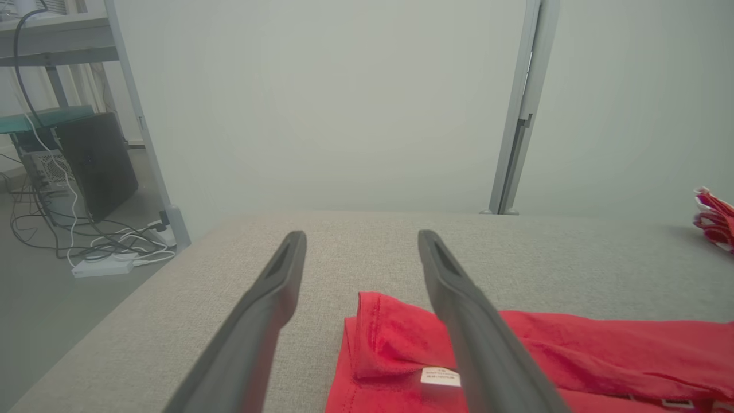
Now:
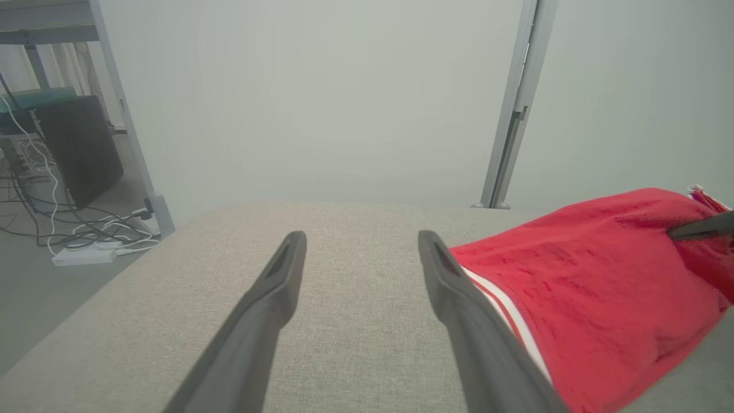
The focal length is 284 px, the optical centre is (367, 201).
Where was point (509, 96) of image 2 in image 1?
[514, 104]
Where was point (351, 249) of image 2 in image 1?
[365, 256]
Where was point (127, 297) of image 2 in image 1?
[155, 304]
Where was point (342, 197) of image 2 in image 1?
[352, 206]
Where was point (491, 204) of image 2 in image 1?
[499, 210]
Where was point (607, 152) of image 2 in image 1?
[614, 156]
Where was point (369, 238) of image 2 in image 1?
[381, 245]
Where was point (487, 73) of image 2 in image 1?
[492, 83]
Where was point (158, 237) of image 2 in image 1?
[174, 248]
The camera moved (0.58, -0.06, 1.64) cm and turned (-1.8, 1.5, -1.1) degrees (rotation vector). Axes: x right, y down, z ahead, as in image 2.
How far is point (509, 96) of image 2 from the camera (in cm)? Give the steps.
Match in image 1: (514, 104)
Lens distortion: small
Corrected for the turn = (514, 104) rotated by (1.8, -1.5, 1.1) degrees = (508, 98)
Disparity in y = 98 − 96 = 2 px, too small to triangulate
Estimated depth ≈ 66.8 cm
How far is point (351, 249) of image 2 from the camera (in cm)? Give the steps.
Match in image 1: (365, 256)
Lens distortion: small
Corrected for the turn = (365, 256) rotated by (1.8, -1.5, 1.1) degrees = (357, 247)
Disparity in x = 357 − 351 = 6 px, too small to triangulate
Estimated depth ≈ 34.9 cm
